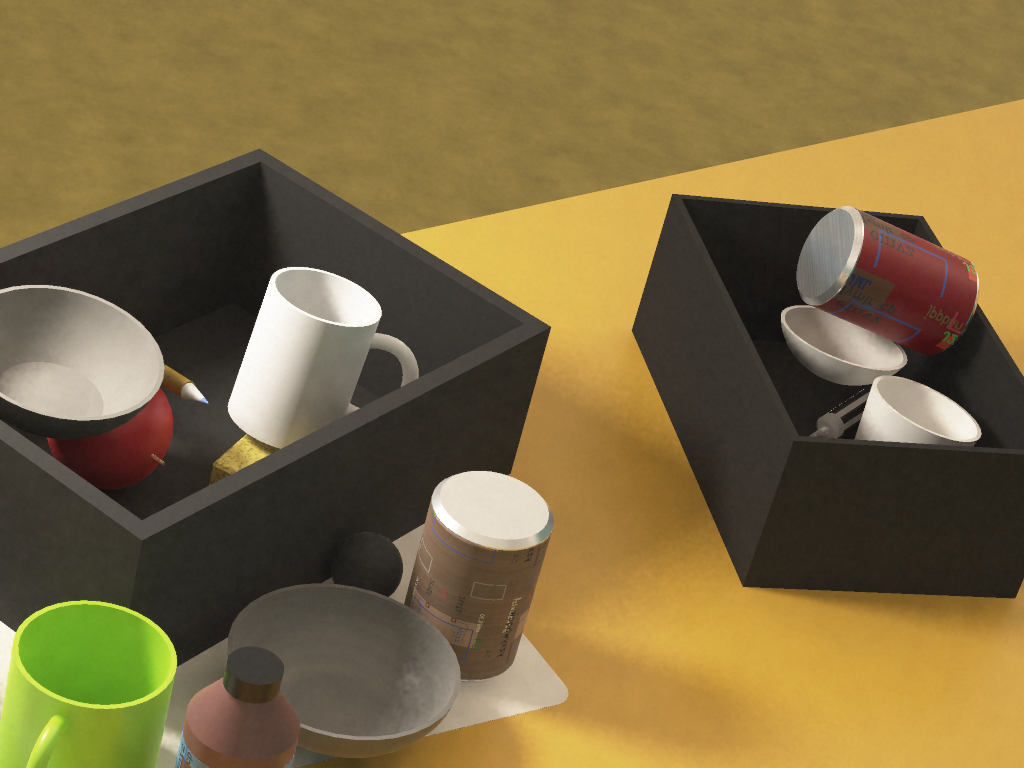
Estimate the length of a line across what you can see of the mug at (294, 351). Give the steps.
Physical size ≈ 10.3 cm
Edge pixels: (235, 382), (380, 307)
Apparent size = √((380 - 235)² + (382 - 307)²) = 163 px
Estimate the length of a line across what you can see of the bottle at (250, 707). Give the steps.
Physical size ≈ 5.5 cm
Edge pixels: (187, 707), (292, 707)
Apparent size = 292 - 187 = 105 px
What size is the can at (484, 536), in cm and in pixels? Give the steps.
Physical size ≈ 10.8 cm
Edge pixels: (452, 648), (503, 474)
Apparent size = √((503 - 452)² + (648 - 474)²) = 181 px
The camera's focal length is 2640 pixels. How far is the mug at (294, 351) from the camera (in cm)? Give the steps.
Depth = focal length · physical size / apparent size = 2640 · 10.3 / 163 = 166.8 cm
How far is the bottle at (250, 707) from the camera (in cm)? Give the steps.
Depth = focal length · physical size / apparent size = 2640 · 5.5 / 105 = 138.3 cm
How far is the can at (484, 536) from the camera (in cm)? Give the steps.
Depth = focal length · physical size / apparent size = 2640 · 10.8 / 181 = 157.5 cm
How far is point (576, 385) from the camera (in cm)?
189.4
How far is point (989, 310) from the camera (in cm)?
212.3
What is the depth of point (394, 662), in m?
1.572
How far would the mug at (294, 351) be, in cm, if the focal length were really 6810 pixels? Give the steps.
Depth = focal length · physical size / apparent size = 6810 · 10.3 / 163 = 430.3 cm
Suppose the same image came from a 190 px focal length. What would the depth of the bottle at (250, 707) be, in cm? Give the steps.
Depth = focal length · physical size / apparent size = 190 · 5.5 / 105 = 10.0 cm
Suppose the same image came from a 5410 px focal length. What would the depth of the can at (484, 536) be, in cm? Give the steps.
Depth = focal length · physical size / apparent size = 5410 · 10.8 / 181 = 322.8 cm
